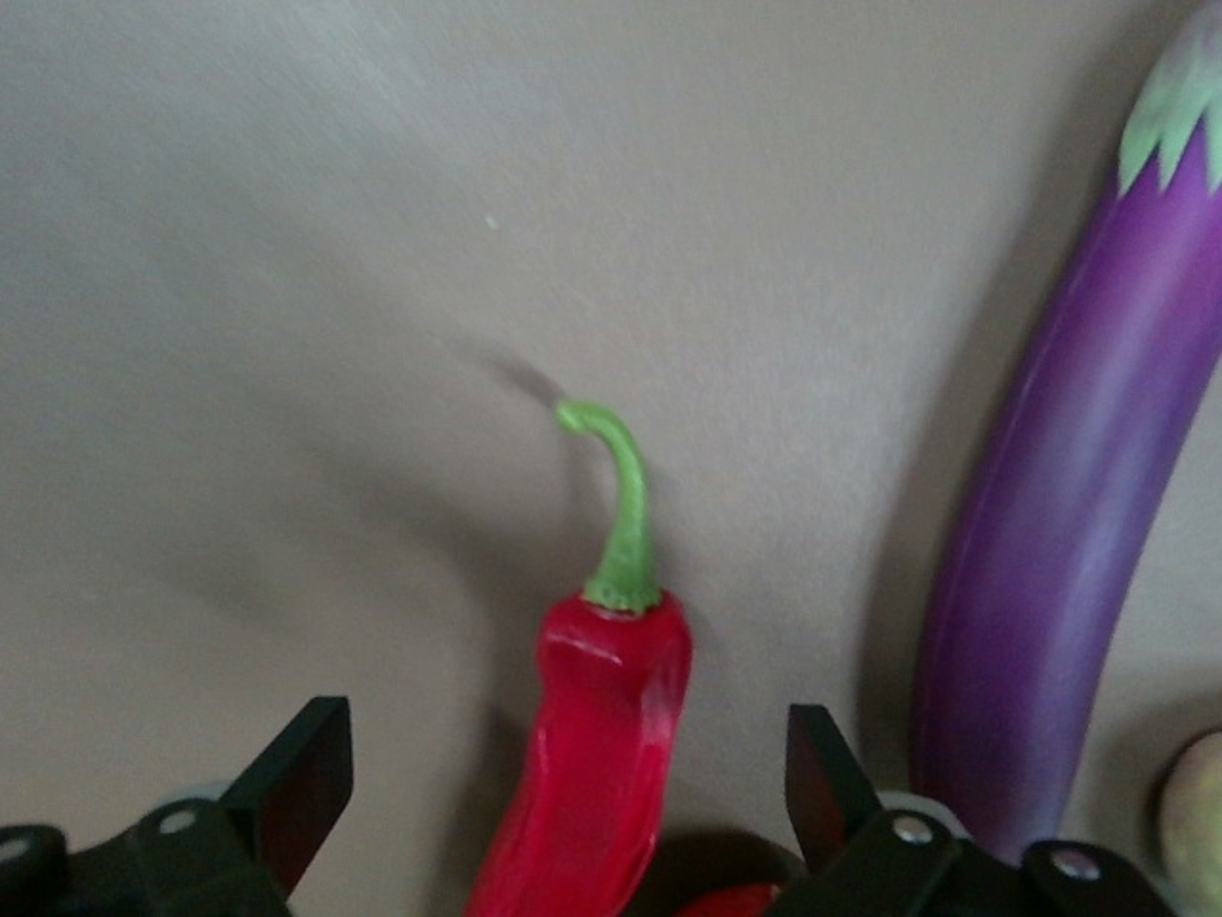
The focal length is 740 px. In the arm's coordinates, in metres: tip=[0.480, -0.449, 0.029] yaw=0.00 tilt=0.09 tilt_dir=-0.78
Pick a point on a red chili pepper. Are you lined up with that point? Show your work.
Red chili pepper: at (575, 839)
Going straight down, the gripper lands at: (570, 746)
Error right in the picture ≈ 0.001 m
Error up in the picture ≈ -0.015 m
Picture right, in the arm's axes = (cos(yaw), sin(yaw)) = (cos(0.00), sin(0.00)) = (1.000, 0.000)
Picture up, in the arm's axes = (-sin(yaw), cos(yaw)) = (0.000, 1.000)
Move = error right × picture right + error up × picture up = 0.001 × (1.000, 0.000) + (-0.015) × (0.000, 1.000) = (0.001, -0.015) m
New position = tip + move = (0.480, -0.449) + (0.001, -0.015) = (0.481, -0.464) m
Length of the move = √(0.001² + (-0.015)²) = 0.015 m
Lined up (within 0.02 m)? 0.015 < 0.02, so yes
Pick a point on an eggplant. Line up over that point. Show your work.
Eggplant: at (1089, 434)
Going straight down, the gripper lands at: (570, 746)
Error right in the picture ≈ 0.117 m
Error up in the picture ≈ 0.067 m
Picture right, in the arm's axes = (cos(yaw), sin(yaw)) = (cos(0.00), sin(0.00)) = (1.000, 0.000)
Picture up, in the arm's axes = (-sin(yaw), cos(yaw)) = (0.000, 1.000)
Move = error right × picture right + error up × picture up = 0.117 × (1.000, 0.000) + 0.067 × (0.000, 1.000) = (0.117, 0.067) m
New position = tip + move = (0.480, -0.449) + (0.117, 0.067) = (0.597, -0.382) m
Length of the move = √(0.117² + 0.067²) = 0.135 m
Lined up before moving (within 0.02 m)? 0.135 ≥ 0.02, so no
